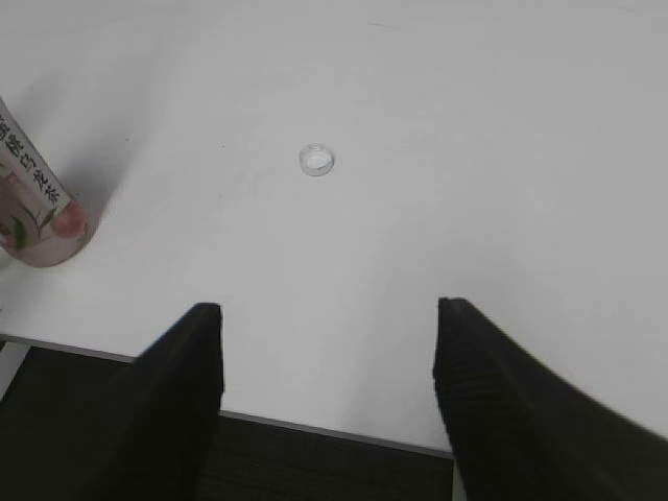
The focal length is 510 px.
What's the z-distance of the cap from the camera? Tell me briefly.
From where the picture was taken, the cap is about 0.470 m away.

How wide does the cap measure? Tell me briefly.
The real-world width of the cap is close to 0.033 m.

